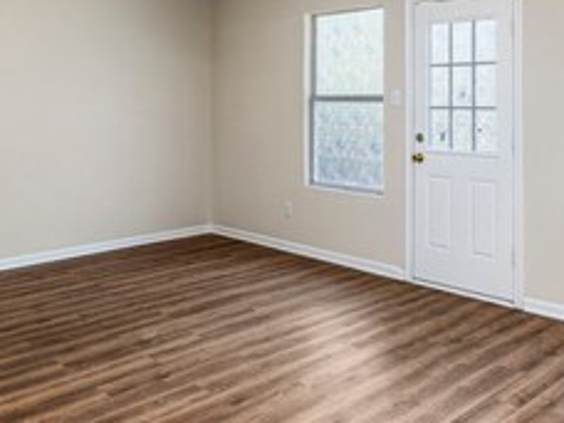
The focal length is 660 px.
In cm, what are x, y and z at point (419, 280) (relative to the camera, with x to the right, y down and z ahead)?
(106, 49, 511)

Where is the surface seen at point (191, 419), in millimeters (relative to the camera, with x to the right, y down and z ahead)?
(-374, 863, 3099)

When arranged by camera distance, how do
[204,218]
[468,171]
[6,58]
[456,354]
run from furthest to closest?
[204,218] → [6,58] → [468,171] → [456,354]

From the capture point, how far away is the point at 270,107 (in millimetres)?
6190

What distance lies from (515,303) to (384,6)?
2.41 metres

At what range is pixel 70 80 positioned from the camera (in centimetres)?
585

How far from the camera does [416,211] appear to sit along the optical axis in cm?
505

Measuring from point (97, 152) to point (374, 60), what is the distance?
8.69 feet

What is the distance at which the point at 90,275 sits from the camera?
547cm

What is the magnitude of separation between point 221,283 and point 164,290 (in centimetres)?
43

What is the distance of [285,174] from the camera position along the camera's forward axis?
613 cm

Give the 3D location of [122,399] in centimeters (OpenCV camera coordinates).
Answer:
(-72, 83, 332)

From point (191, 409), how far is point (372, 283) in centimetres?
228

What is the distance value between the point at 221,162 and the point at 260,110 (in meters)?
0.81

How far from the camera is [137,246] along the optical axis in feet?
21.2

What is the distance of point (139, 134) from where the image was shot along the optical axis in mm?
6369

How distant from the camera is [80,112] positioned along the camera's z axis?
5964mm

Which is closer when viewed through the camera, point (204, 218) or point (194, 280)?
point (194, 280)

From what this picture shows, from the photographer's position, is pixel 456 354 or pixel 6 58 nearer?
pixel 456 354

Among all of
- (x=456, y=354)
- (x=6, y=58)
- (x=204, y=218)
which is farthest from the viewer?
(x=204, y=218)

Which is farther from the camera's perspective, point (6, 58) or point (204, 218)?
point (204, 218)

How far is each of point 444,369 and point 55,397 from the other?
1897 millimetres

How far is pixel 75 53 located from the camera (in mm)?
5837
